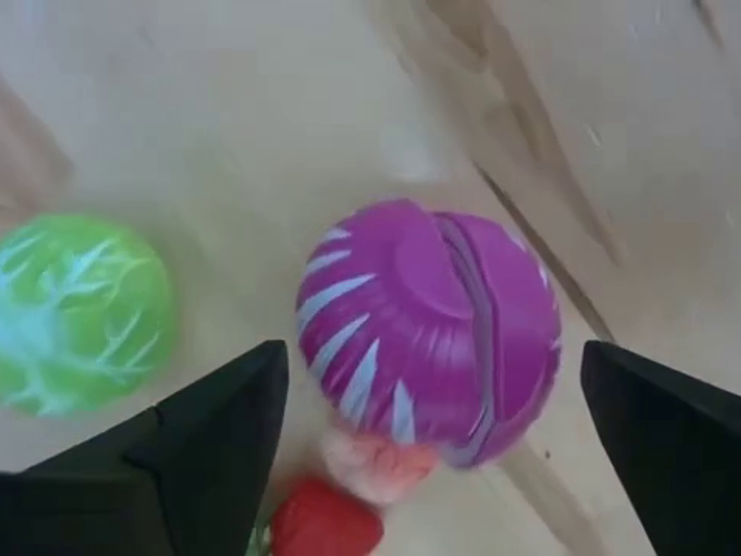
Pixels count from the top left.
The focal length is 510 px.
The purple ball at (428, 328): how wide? around 53 millimeters
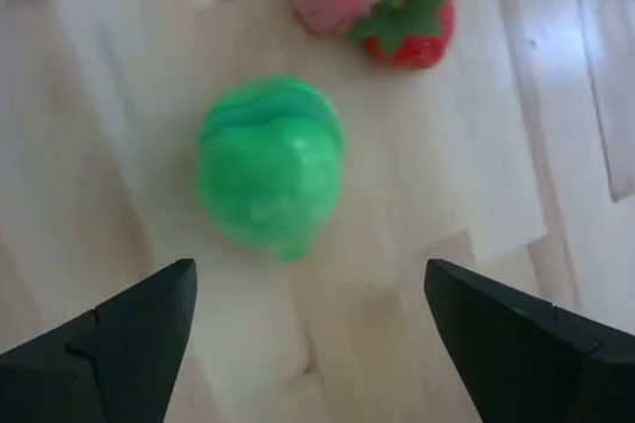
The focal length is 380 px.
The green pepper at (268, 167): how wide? around 47 millimeters
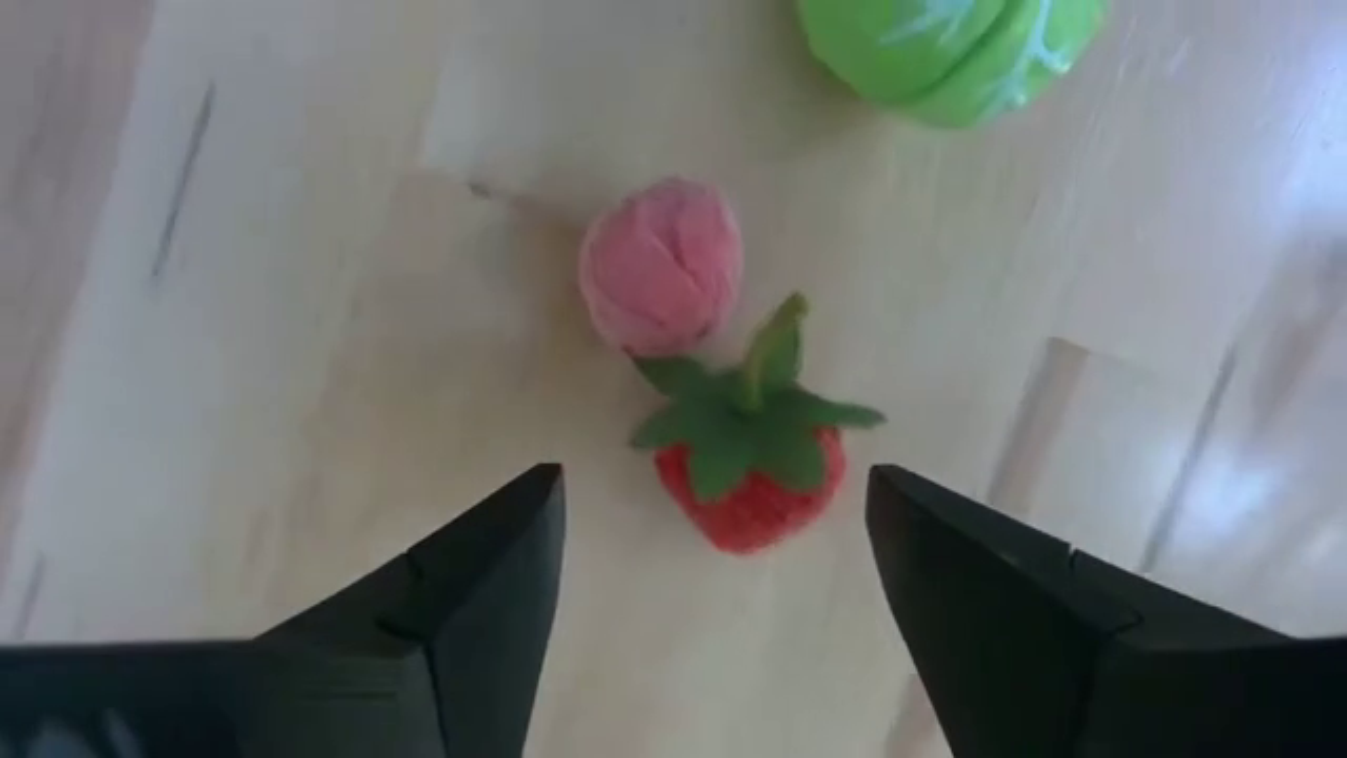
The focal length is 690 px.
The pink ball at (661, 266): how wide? around 27 millimeters
